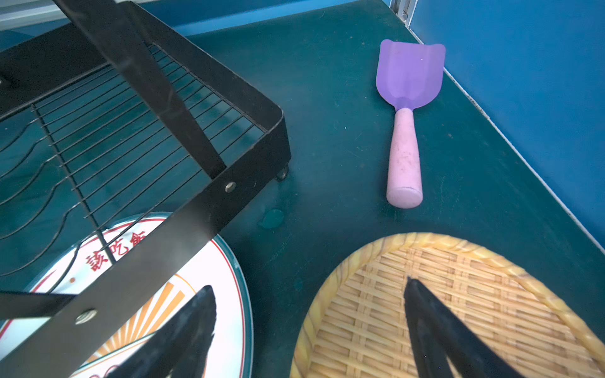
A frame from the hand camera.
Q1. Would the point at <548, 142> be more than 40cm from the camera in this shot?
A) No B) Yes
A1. A

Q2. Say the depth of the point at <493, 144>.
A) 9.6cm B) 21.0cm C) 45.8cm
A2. B

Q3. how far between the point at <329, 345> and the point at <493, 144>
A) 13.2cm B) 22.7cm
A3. B

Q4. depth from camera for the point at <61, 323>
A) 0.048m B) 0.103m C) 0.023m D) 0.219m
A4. B

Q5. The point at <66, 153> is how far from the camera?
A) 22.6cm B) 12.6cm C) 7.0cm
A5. A

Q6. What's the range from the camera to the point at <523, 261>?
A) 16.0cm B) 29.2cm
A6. A

